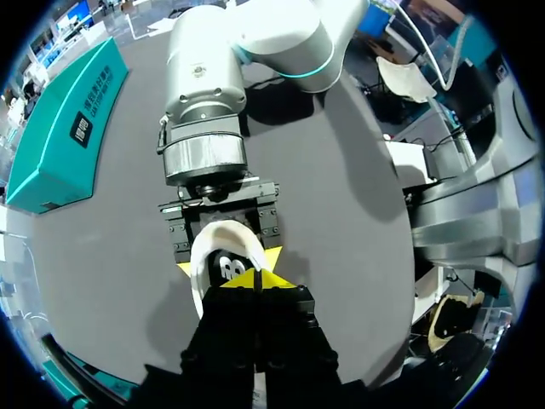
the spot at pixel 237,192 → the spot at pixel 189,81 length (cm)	12.6
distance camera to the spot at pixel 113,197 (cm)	22.4
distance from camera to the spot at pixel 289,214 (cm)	26.2
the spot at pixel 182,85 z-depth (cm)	13.6
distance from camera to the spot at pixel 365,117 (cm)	33.4
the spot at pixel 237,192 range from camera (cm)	17.8
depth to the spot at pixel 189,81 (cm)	13.6
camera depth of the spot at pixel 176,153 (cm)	10.7
